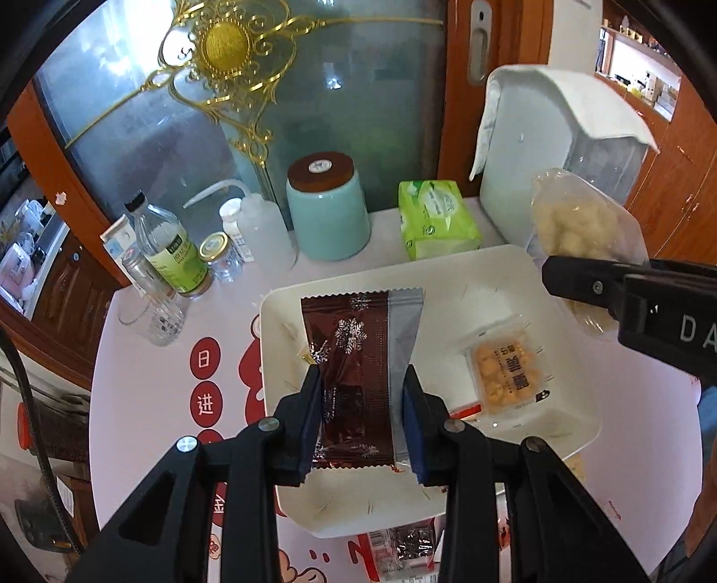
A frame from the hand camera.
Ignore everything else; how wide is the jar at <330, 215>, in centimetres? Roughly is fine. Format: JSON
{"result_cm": 10}

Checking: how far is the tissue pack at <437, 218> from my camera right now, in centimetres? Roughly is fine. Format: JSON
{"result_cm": 34}

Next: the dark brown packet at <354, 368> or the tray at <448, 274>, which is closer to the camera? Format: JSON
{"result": "dark brown packet"}

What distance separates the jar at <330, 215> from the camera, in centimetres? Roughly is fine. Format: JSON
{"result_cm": 34}

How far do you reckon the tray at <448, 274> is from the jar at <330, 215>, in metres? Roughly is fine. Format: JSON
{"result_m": 0.16}

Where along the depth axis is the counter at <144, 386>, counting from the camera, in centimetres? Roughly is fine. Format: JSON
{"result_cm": 32}

